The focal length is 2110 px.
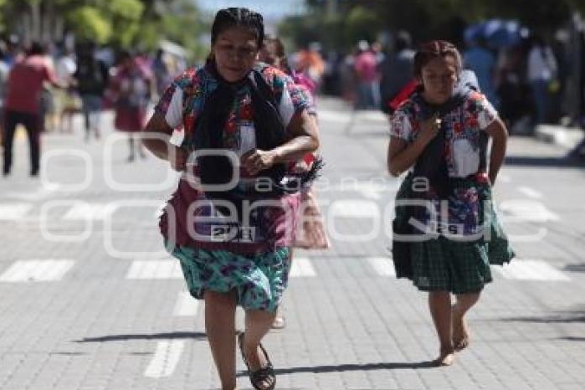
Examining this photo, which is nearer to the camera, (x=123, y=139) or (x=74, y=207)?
(x=74, y=207)

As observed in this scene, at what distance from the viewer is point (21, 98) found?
1026 inches

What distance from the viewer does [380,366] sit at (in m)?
10.4

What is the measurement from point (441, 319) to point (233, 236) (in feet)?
7.15

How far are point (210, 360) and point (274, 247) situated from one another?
6.66 feet

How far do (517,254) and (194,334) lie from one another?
5.60 m

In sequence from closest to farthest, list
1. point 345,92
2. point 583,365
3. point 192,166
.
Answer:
point 192,166
point 583,365
point 345,92

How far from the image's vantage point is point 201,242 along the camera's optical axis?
8716 millimetres

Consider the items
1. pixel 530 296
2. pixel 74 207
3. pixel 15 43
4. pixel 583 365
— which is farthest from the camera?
pixel 15 43

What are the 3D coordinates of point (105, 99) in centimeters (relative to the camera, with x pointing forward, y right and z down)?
(4094, -362, -186)

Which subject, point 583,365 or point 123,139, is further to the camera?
point 123,139

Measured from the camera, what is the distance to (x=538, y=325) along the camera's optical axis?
40.4ft

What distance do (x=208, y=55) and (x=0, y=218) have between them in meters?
12.3

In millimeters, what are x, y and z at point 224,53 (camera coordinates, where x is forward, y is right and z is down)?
(8553, -275, -571)

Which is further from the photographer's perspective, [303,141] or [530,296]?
[530,296]

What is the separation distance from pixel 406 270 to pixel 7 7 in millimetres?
36715

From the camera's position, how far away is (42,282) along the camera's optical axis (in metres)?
14.9

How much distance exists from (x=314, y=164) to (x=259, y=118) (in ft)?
3.97

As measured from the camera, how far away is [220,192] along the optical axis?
865 centimetres

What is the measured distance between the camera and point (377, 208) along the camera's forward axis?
2154 cm

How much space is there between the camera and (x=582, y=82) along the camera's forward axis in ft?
136

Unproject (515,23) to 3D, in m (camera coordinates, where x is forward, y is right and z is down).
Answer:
(48.41, 5.12, -3.92)

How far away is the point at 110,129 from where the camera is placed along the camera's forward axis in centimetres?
4438
